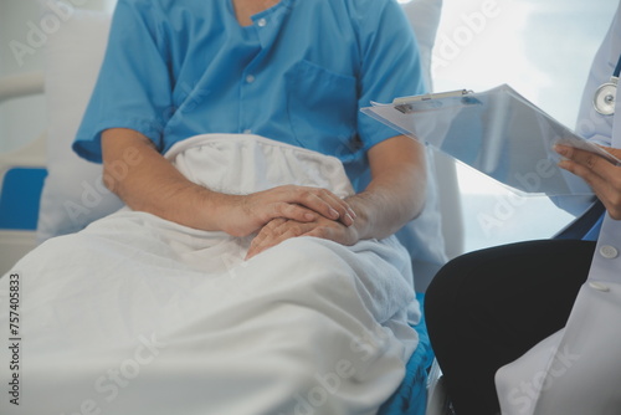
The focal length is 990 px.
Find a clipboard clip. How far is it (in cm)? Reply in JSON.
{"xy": [429, 100], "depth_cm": 128.8}
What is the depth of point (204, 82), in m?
1.83
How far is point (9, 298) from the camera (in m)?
1.37
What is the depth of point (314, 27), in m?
1.87
